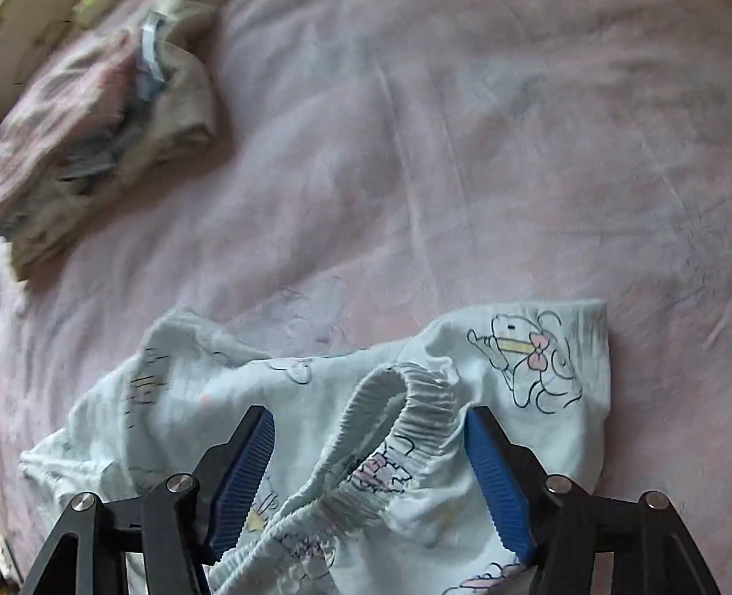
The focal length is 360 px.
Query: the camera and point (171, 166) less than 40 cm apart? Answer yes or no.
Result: yes
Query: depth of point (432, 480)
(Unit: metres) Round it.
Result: 0.11 m from the camera.
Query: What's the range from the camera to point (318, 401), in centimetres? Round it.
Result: Point (318, 401) sits about 16 cm away.
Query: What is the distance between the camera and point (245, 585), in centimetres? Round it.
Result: Somewhere near 11 cm.
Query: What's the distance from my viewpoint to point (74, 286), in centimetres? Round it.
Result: Around 26 cm.
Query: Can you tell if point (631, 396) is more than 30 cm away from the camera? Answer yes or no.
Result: no
